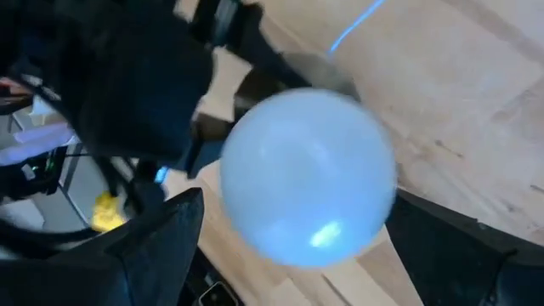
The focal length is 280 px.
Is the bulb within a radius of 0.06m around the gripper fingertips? yes
